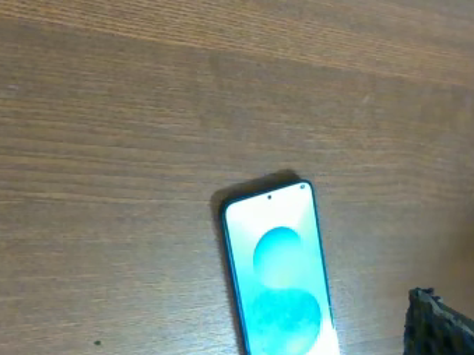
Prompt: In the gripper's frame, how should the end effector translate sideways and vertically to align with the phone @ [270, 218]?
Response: Go 51 mm right and 106 mm down.

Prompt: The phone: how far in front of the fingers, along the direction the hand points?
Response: Estimated 196 mm.

